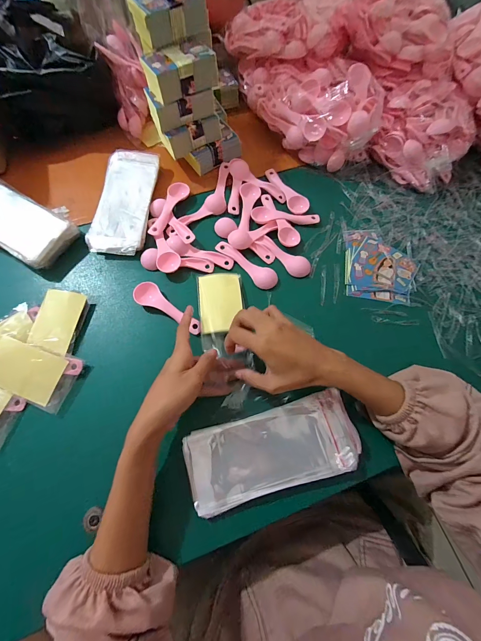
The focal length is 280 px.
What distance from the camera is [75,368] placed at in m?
0.361

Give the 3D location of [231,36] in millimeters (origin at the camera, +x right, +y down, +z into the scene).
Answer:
(-18, -526, 472)

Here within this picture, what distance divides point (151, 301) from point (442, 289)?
43.3cm

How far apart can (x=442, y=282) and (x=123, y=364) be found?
48.7 cm

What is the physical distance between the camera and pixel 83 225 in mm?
436

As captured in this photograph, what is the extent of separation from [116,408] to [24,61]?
1.848 feet

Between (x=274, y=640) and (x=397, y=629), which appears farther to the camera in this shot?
(x=274, y=640)

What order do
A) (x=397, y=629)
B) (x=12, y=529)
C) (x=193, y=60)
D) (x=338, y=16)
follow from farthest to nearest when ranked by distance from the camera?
(x=338, y=16) → (x=193, y=60) → (x=12, y=529) → (x=397, y=629)

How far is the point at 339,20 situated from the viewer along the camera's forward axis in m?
0.433

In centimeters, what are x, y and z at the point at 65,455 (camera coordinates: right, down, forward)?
(-21.5, 16.2, 34.4)

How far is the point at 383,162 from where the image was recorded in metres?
0.490

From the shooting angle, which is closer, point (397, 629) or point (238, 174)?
point (397, 629)

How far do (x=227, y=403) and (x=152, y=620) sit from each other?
0.644 ft

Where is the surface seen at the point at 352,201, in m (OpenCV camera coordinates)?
(0.195, -0.210, 0.473)

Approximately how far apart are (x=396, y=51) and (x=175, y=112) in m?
0.383

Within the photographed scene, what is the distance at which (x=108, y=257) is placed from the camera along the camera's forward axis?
16.64 inches

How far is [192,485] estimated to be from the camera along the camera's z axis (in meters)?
0.318

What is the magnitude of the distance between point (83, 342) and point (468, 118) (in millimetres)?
705

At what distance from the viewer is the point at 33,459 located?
1.095ft

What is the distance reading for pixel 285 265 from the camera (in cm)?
42.8

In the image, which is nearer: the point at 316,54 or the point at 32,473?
the point at 32,473

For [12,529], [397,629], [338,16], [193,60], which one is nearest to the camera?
[397,629]

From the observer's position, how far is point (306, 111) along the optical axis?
436mm
